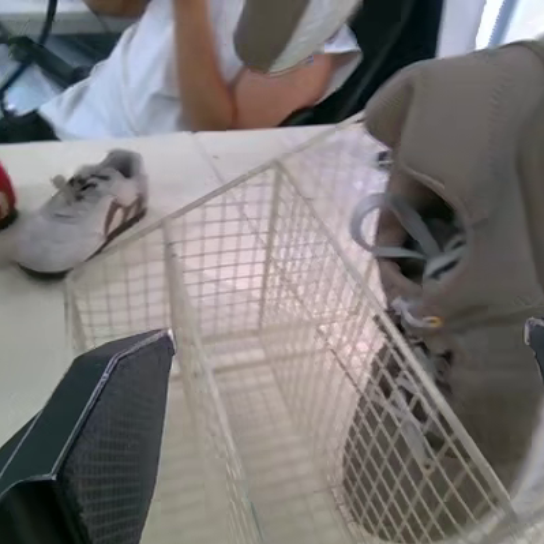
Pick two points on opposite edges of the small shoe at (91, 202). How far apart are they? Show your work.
Actual size ≈ 15.6 cm
Endpoints: (17, 262), (142, 162)
Apparent size = √((142 − 17)² + (262 − 162)²) = 160 px
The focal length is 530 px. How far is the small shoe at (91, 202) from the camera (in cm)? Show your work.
Distance = focal length × actual size / apparent size = 530 × 15.6 / 160 = 51.7 cm
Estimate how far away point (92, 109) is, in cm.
111.4
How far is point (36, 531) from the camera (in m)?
0.06
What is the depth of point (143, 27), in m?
1.06
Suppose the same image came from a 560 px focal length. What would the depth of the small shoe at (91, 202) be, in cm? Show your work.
Distance = focal length × actual size / apparent size = 560 × 15.6 / 160 = 54.6 cm
